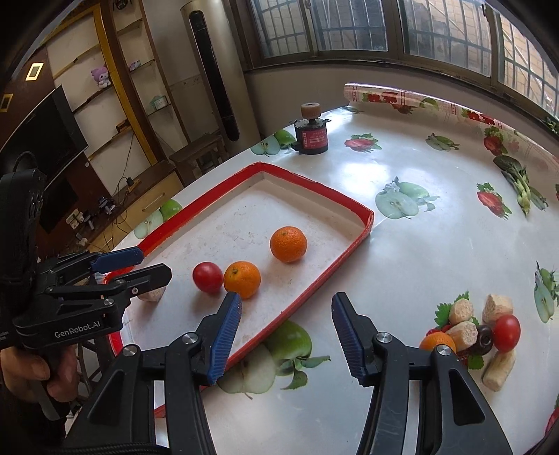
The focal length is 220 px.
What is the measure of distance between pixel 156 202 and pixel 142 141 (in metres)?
0.627

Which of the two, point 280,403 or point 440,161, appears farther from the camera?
point 440,161

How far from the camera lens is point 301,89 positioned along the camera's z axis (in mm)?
1395

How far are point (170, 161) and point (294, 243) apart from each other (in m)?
1.913

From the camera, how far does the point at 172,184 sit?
1.568 m

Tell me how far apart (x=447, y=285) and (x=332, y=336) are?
12.9 centimetres

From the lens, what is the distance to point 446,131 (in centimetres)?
36.3

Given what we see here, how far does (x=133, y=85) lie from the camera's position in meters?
1.089

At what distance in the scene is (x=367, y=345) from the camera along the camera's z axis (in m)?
0.073

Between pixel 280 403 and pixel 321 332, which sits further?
pixel 321 332

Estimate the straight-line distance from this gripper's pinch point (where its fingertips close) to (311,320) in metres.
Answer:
0.065

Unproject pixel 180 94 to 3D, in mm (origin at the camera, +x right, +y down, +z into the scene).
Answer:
(-978, -1365, 1490)

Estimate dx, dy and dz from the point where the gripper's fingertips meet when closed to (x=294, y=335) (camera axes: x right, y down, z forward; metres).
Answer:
(0.007, 0.046, 0.045)

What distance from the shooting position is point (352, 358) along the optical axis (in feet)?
0.257

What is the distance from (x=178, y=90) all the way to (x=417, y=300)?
224.5cm

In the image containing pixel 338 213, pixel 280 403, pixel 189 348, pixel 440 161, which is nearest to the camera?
pixel 189 348

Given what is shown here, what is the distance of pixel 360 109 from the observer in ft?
1.590

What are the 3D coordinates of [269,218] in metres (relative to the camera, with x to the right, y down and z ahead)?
(-0.019, -0.029, 0.270)

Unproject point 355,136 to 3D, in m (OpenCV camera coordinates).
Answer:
(0.148, -0.218, 0.395)

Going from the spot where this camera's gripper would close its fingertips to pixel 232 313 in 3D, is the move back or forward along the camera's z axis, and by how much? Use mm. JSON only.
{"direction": "back", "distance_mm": 26}

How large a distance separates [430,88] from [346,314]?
4.451ft

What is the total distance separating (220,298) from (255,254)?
6.1 centimetres

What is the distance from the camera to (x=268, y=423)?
126mm

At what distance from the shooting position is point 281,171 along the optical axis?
293mm

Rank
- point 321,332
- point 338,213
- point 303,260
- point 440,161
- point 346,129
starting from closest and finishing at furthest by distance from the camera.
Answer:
point 321,332, point 303,260, point 338,213, point 440,161, point 346,129

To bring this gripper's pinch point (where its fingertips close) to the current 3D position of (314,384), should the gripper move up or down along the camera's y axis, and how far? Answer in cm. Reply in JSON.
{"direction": "down", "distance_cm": 7.8}

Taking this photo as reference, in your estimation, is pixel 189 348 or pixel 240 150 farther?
pixel 240 150
